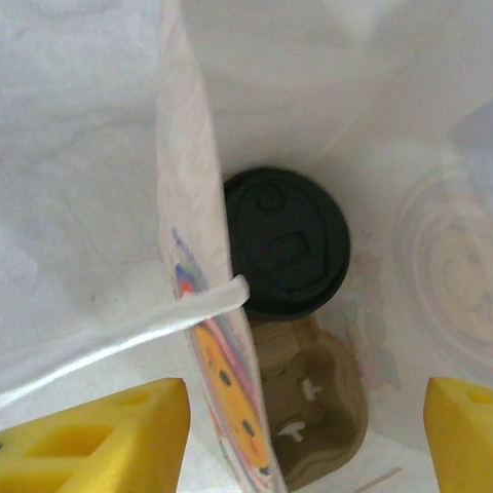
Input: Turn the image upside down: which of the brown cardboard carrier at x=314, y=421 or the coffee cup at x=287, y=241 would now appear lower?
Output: the coffee cup
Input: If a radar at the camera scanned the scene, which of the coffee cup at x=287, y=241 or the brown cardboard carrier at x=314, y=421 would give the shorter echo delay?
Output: the coffee cup
